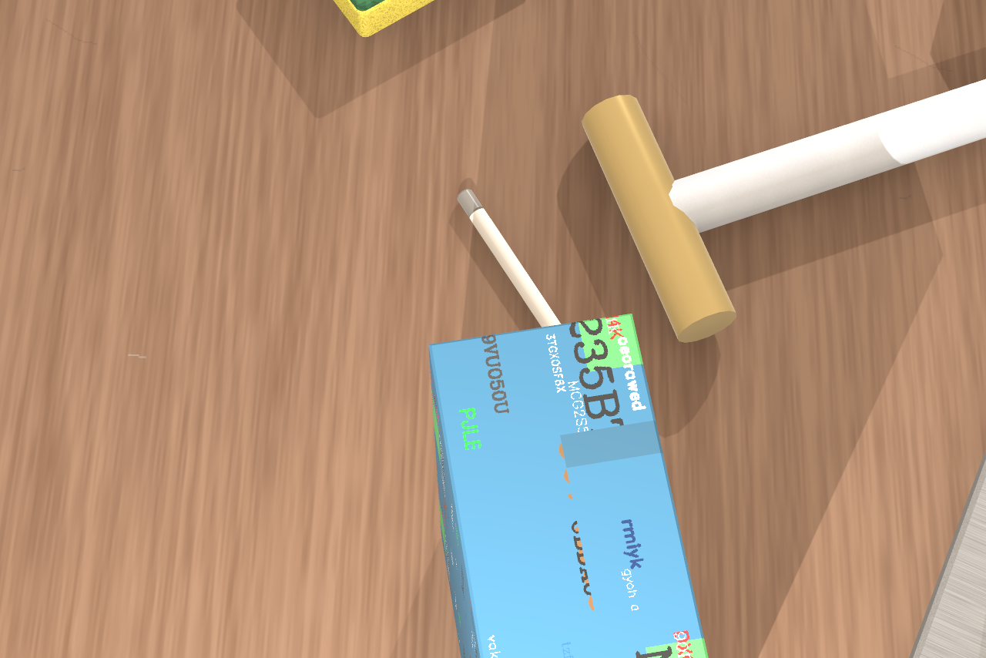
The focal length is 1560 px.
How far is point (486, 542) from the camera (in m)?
0.418
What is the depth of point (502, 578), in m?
0.415
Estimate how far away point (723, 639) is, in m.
0.617
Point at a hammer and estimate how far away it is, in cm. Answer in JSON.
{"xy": [752, 186], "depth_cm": 66.7}
